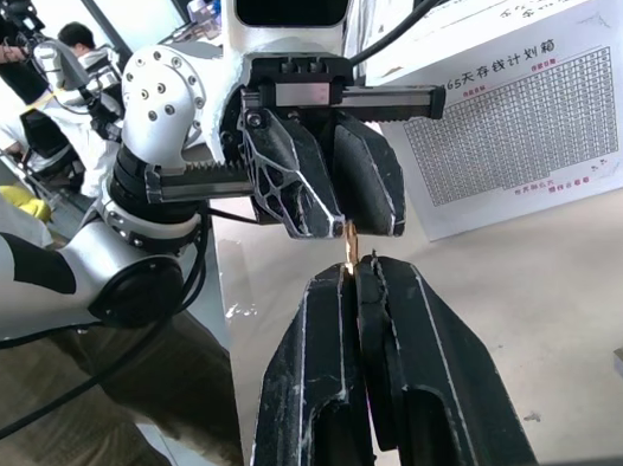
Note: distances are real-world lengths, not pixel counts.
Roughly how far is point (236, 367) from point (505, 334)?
0.194 meters

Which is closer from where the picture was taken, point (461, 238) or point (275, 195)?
point (275, 195)

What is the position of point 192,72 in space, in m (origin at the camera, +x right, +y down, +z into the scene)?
(-0.063, -0.084, 0.249)

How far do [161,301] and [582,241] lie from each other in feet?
1.026

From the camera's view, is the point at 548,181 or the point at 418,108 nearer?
the point at 418,108

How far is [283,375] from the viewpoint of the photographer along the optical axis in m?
0.067

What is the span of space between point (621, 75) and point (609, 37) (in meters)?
0.026

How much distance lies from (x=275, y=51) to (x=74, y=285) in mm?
221

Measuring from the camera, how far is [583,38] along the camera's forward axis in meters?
0.280

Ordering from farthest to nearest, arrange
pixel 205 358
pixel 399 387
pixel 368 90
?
pixel 205 358 > pixel 368 90 > pixel 399 387

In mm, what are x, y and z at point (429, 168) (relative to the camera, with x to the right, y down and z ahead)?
(89, -48, 355)

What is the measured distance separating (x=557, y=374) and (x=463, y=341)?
0.238 meters

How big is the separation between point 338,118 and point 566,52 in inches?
7.98

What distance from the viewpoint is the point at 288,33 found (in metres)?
0.175

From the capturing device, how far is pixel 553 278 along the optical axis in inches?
12.74

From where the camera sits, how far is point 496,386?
62 mm

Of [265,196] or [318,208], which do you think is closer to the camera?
[318,208]

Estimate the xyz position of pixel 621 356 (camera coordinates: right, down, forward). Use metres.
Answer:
(0.165, 0.066, 0.244)

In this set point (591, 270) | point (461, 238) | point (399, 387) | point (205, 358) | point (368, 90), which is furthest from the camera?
point (205, 358)

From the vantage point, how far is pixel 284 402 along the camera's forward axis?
6.3 cm

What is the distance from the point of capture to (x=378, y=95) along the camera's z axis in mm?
179

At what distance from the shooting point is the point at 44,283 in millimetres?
289

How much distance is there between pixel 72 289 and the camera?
0.305 m
